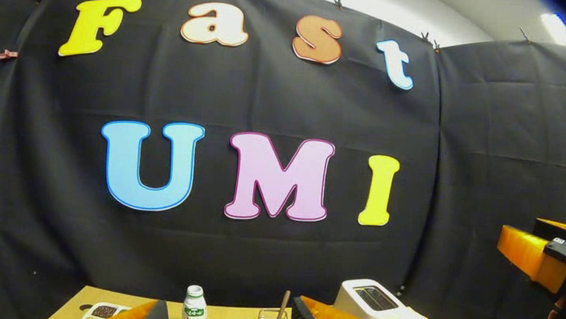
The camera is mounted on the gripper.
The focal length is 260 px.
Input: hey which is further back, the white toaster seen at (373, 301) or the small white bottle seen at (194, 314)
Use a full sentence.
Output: Comparing how far the white toaster seen at (373, 301) and the small white bottle seen at (194, 314) are from the camera, the farther is the white toaster.
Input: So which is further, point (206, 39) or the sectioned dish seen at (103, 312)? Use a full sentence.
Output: When point (206, 39) and the sectioned dish seen at (103, 312) are compared by camera distance, the farther is point (206, 39).
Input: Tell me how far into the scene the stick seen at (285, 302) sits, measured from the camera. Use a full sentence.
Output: Measured from the camera, the stick seen at (285, 302) is 0.592 metres away.
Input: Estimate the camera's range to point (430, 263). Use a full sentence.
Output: The estimated depth of point (430, 263) from the camera is 0.977 metres.
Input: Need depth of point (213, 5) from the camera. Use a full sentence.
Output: The z-distance from the camera to point (213, 5) is 0.847 metres.
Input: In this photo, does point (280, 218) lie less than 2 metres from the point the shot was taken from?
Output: Yes.
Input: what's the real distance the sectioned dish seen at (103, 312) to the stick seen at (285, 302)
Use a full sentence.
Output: Measured in 3D, the distance from the sectioned dish seen at (103, 312) to the stick seen at (285, 302) is 0.533 metres.
